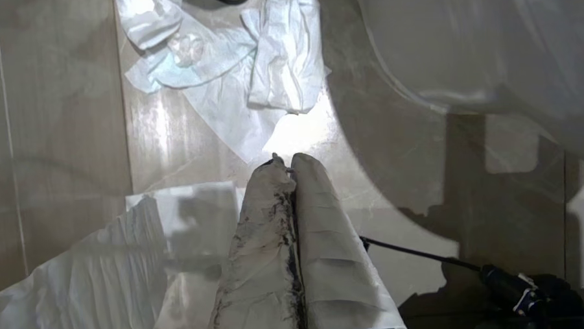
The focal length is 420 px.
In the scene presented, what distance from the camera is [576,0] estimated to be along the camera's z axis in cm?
20.9

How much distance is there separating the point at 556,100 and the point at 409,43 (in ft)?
0.887

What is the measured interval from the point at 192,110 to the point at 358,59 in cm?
23.2

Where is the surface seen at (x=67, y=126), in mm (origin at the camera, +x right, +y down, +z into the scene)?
(-212, -37, 384)

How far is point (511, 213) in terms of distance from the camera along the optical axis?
61.4 centimetres

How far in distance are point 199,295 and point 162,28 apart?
0.355 m

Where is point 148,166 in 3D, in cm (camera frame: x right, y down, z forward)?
(-19.7, 0.2, 56.5)

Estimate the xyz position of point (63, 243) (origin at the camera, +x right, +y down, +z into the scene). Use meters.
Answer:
(-0.198, 0.067, 0.346)

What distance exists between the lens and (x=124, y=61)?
55.2cm

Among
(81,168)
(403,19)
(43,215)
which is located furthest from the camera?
(403,19)

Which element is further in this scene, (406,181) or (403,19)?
(406,181)

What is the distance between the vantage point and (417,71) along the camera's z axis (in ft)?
1.807

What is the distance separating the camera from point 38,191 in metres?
0.318

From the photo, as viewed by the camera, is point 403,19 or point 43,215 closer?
point 43,215

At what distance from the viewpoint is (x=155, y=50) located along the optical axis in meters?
0.549

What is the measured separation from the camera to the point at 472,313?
0.614m

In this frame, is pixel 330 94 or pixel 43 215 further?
pixel 330 94

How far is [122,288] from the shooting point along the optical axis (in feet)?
0.872

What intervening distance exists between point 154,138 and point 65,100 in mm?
184

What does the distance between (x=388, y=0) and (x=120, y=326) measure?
461 millimetres

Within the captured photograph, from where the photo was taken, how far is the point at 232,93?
0.568m

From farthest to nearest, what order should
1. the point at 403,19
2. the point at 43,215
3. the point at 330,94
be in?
the point at 330,94 → the point at 403,19 → the point at 43,215

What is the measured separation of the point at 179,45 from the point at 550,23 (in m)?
0.422
